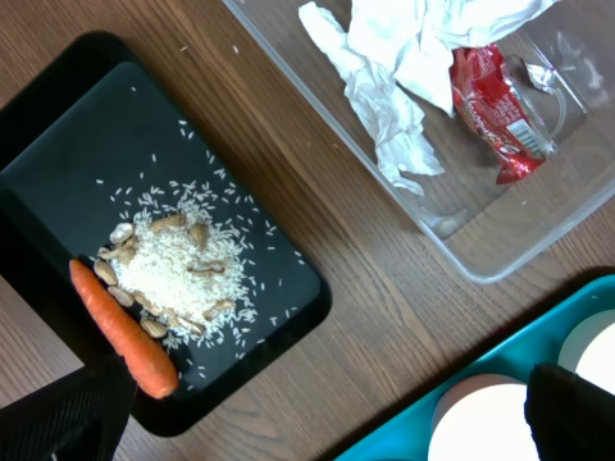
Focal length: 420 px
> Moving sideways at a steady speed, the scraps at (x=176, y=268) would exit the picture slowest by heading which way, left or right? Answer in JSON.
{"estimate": "right"}
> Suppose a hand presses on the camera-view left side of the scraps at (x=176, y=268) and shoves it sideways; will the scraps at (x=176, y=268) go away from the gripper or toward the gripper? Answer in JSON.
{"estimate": "toward the gripper"}
